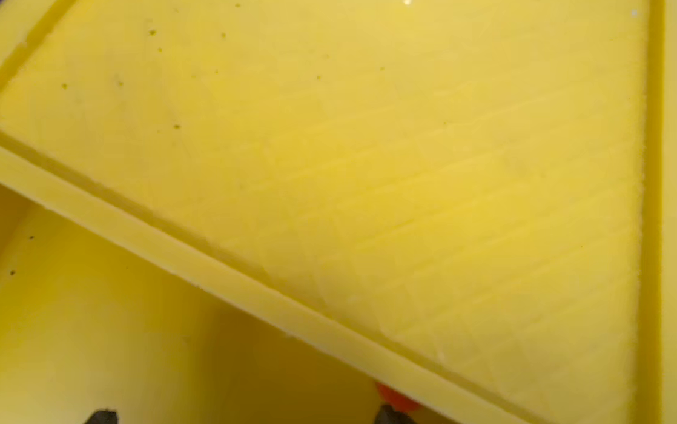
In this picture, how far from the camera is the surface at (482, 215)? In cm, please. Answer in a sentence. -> The distance from the camera to the surface at (482, 215) is 11.5 cm.
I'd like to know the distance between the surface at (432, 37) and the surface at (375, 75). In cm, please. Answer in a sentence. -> The straight-line distance between the surface at (432, 37) and the surface at (375, 75) is 2.5 cm.
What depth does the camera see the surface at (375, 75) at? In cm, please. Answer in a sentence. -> The scene depth at the surface at (375, 75) is 11.7 cm.
